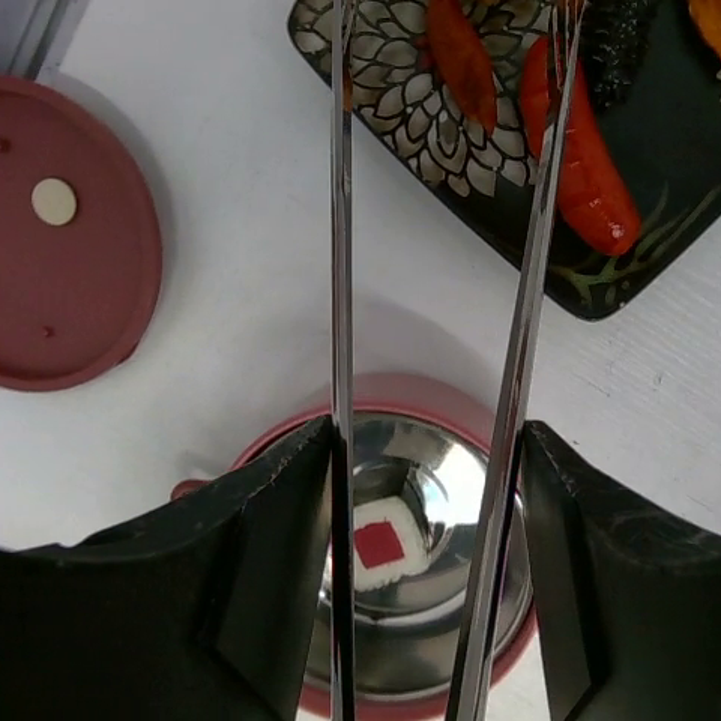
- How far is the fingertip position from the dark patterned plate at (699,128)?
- 0.201 m
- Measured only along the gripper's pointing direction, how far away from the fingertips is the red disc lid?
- 0.135 m
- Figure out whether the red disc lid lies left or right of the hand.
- Left
